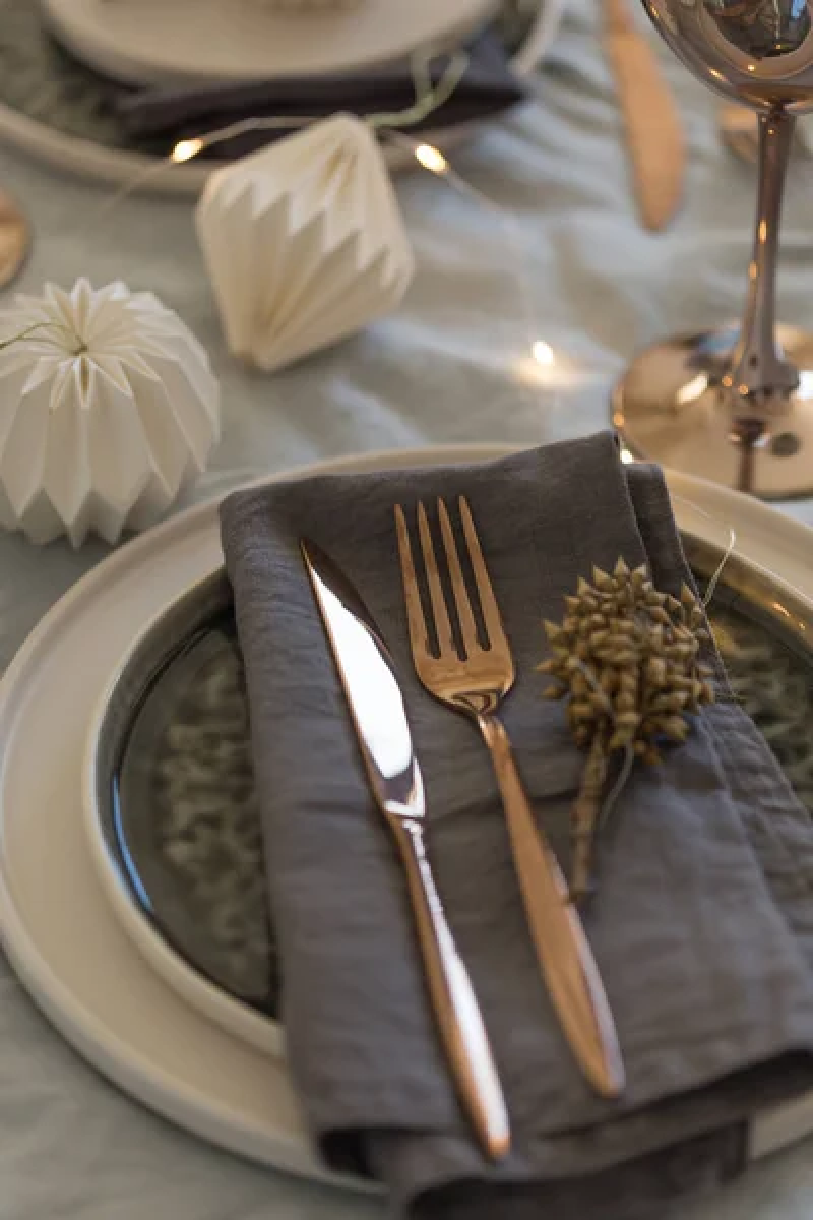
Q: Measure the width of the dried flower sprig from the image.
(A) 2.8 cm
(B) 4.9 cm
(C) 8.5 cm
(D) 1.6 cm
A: B
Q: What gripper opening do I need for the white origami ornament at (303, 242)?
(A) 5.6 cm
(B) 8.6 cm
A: B
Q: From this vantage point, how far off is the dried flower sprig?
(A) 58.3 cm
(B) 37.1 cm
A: A
